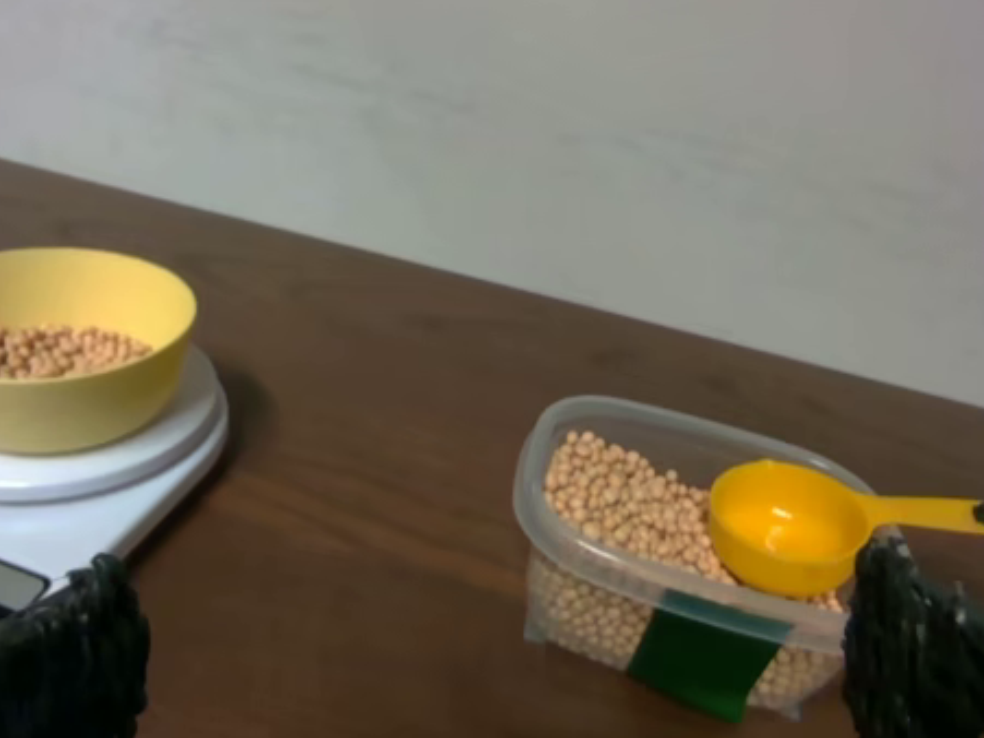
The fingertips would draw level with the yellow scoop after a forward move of 186 millimetres.
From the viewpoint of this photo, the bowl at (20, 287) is 336 millimetres away.
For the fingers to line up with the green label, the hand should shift 82 millimetres right.
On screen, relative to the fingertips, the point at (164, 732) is lower.
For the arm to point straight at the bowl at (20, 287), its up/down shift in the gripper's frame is 29 millimetres down.
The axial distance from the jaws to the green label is 130 millimetres.
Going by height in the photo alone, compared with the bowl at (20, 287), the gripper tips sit lower.
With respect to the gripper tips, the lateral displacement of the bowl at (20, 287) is 222 millimetres left.
